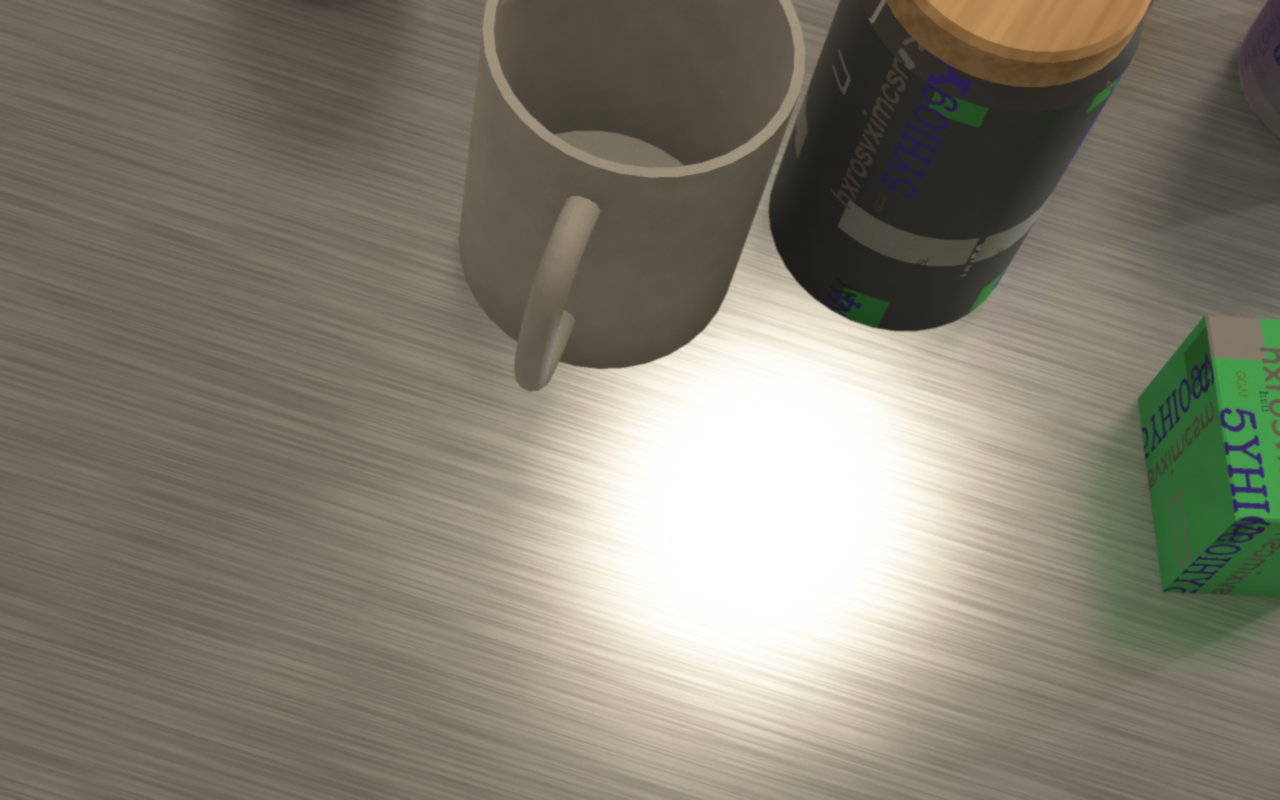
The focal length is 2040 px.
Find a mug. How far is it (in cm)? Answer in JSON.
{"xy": [621, 215], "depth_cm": 55.7}
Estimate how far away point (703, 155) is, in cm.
65.8
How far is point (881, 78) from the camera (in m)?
0.556
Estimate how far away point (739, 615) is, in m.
0.608
